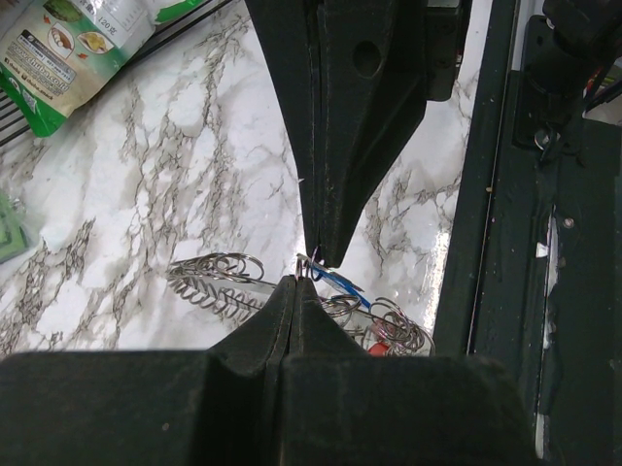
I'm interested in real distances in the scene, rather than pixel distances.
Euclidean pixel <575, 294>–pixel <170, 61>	537 millimetres
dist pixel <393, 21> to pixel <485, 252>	338 millimetres
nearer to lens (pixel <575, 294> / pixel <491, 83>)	pixel <575, 294>
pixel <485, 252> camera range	388 millimetres
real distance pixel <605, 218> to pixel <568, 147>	88 millimetres
